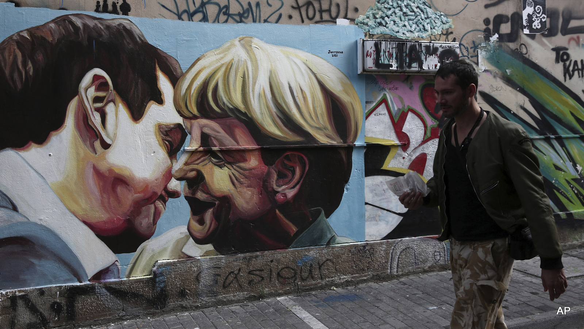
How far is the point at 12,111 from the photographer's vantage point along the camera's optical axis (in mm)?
4215

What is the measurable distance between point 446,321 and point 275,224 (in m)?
2.05

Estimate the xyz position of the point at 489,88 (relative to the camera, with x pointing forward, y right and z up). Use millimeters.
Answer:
(6078, 2725, 1054)

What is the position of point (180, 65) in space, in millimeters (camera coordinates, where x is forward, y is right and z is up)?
(4746, -1200, 1067)

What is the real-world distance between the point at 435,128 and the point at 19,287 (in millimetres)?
5060

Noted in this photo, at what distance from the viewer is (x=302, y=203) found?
5.20 metres

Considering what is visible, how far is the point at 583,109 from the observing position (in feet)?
21.9

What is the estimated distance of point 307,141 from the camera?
521cm

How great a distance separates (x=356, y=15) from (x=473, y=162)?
334 centimetres

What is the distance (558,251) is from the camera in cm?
231

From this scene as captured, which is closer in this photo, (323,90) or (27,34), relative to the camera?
(27,34)

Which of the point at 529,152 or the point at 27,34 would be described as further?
the point at 27,34

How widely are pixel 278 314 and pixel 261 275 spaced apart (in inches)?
22.6

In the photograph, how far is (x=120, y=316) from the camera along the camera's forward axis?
14.5ft

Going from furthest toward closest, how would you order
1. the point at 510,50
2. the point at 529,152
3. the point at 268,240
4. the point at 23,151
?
1. the point at 510,50
2. the point at 268,240
3. the point at 23,151
4. the point at 529,152

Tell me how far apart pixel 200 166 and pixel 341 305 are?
2.13 m

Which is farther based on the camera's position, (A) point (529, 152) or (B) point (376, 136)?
(B) point (376, 136)

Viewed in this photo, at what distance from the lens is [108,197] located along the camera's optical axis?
4.49 meters

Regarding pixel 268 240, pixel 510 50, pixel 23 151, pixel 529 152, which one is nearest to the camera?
pixel 529 152

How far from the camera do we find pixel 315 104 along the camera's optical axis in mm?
5238

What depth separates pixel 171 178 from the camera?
186 inches

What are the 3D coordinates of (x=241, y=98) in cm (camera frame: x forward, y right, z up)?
(495, -57, 74)

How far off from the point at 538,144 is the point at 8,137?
6.66 m
